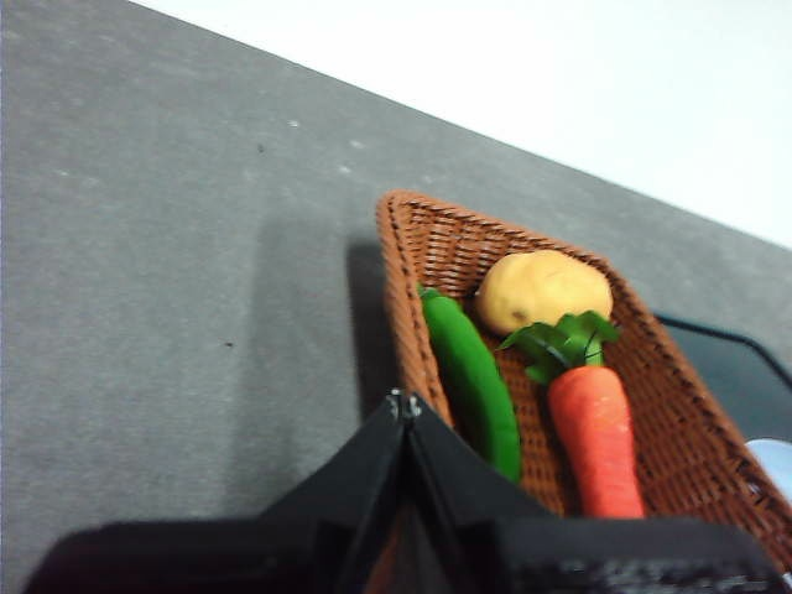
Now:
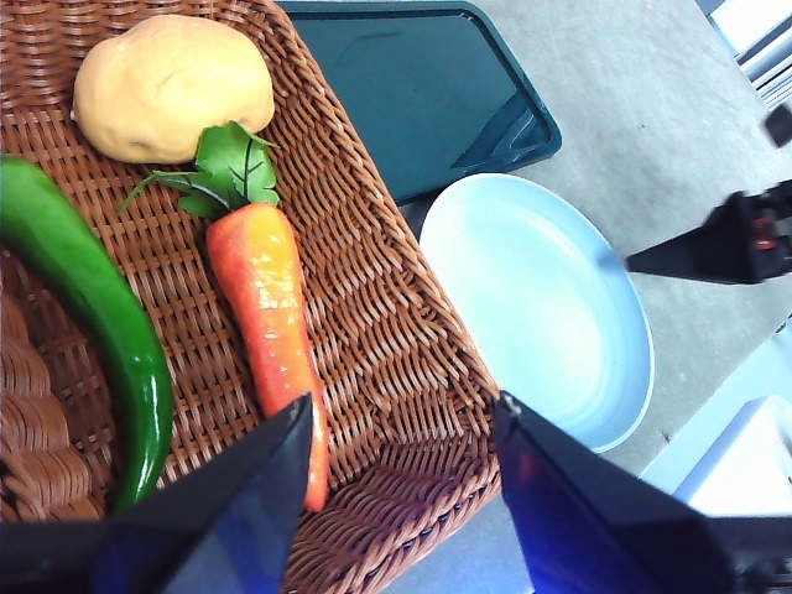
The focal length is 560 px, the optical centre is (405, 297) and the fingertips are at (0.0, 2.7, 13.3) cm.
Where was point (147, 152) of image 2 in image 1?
[520, 322]
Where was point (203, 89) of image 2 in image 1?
[573, 287]
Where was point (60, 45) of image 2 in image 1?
[473, 262]
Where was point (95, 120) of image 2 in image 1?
[496, 293]
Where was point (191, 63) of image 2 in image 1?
[568, 270]
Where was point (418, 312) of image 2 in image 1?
[749, 498]
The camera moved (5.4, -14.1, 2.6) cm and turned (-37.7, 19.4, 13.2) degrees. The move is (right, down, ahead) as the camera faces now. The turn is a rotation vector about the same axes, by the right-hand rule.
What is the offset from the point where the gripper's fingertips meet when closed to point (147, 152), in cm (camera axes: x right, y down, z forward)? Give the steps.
Match in image 1: (520, 322)
Lens distortion: small
Without the rotation = (520, 322) rotated by (37.7, -19.4, -13.2) degrees = (279, -106)
Disparity in y = -106 - 152 = -258 px
Pixels from centre = -106 - 297 = -403 px
Depth = (focal length * move down - pixels from centre * move ahead) / disparity = (560 * (-14.1) - (-403) * 2.6) / (-258) = (-7896 - (-1047.8)) / (-258) = -6848.2 / (-258) = 26.5 cm
Right of the camera ~ -12.1 cm
Down from the camera ~ -6.8 cm
From the fingertips = (right, down, depth) - fingertips = (-12.1, -6.8, 26.5) - (0.0, 2.7, 13.3) = (-12.1, -9.5, 13.2) cm
If I closed now, would that point be between the fingertips? no
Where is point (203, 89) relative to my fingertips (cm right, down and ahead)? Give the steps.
Match in image 1: (573, 287)
Lens distortion: small
Without the rotation = (573, 287) rotated by (37.7, -19.4, -13.2) degrees = (332, -169)
Disparity in y = -169 - 89 = -258 px
Pixels from centre = -169 - 297 = -466 px
Depth = (focal length * move down - pixels from centre * move ahead) / disparity = (560 * (-14.1) - (-466) * 2.6) / (-258) = (-7896 - (-1211.6)) / (-258) = -6684.4 / (-258) = 25.9 cm
Right of the camera = (x - centre x) * depth / focal length = (203 - 405) * 25.9 / 560 = -9.3 cm
Down from the camera = (y - centre y) * depth / focal length = (89 - 297) * 25.9 / 560 = -9.6 cm
From the fingertips = (right, down, depth) - fingertips = (-9.3, -9.6, 25.9) - (0.0, 2.7, 13.3) = (-9.3, -12.3, 12.6) cm
If I closed now, would that point be between the fingertips? no
